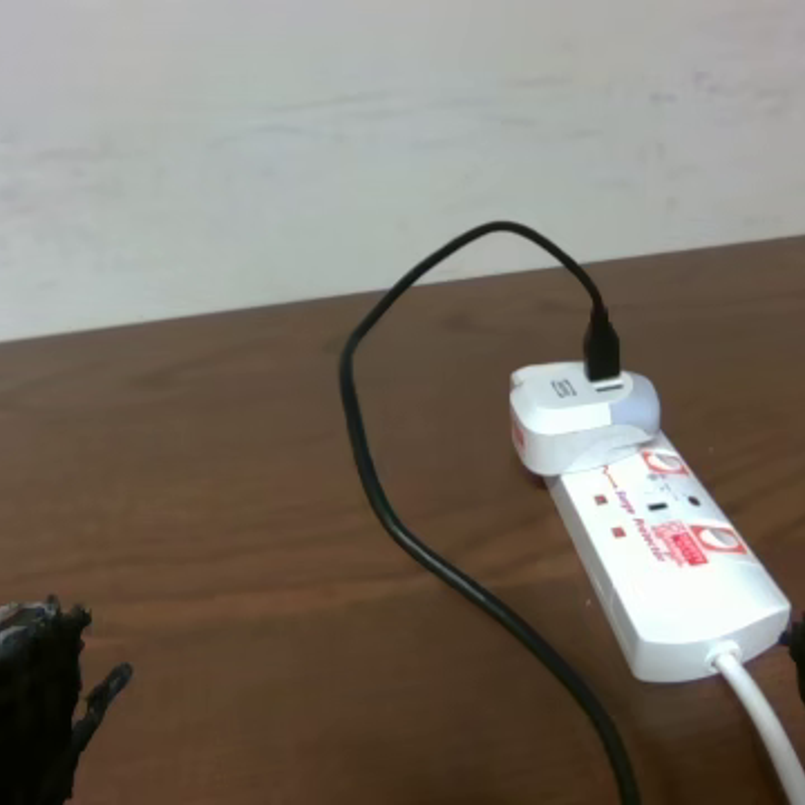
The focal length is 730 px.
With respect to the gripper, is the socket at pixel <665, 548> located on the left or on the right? right
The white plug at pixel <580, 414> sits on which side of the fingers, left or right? right
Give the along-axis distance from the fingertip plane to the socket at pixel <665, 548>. about 173 mm
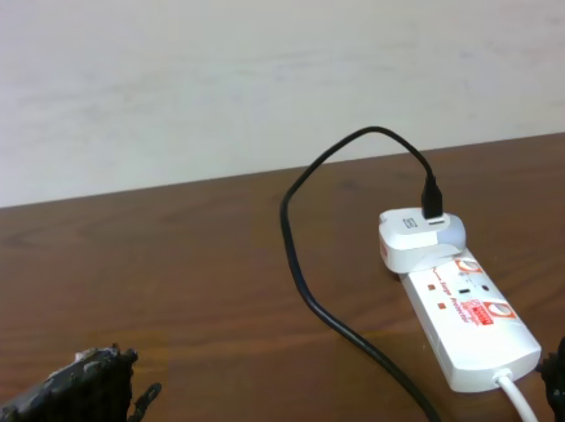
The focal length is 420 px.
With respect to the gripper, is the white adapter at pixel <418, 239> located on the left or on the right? right
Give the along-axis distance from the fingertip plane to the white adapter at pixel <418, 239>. about 234 mm
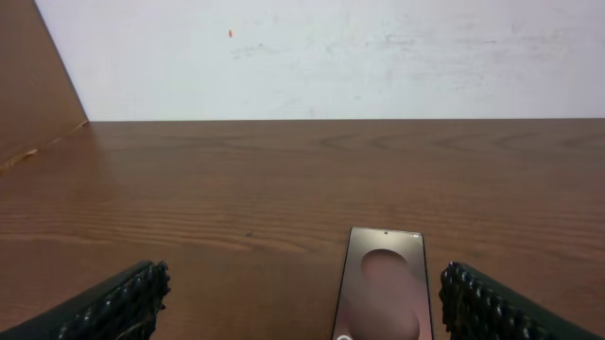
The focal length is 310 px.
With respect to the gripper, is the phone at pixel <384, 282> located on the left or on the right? right
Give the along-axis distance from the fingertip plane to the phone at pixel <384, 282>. about 130 mm
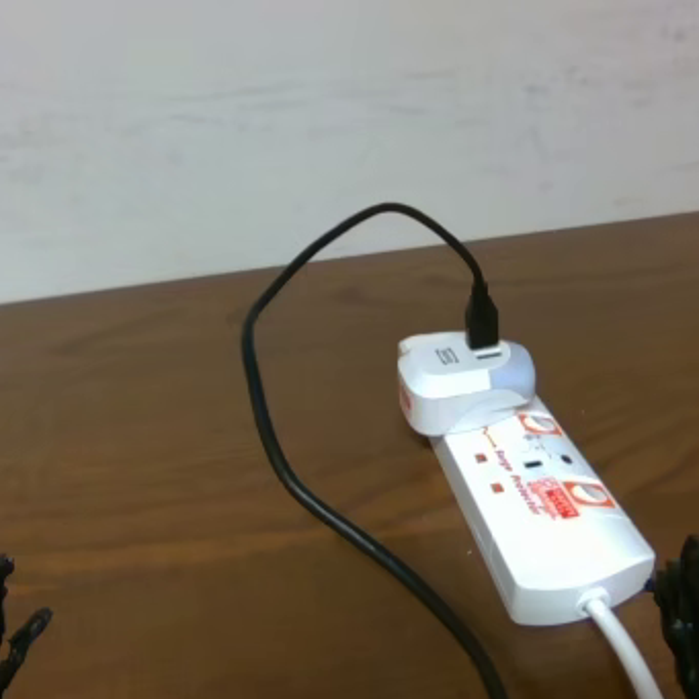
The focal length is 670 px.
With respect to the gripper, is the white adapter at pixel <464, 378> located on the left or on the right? right
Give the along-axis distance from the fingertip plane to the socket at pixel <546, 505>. about 171 mm
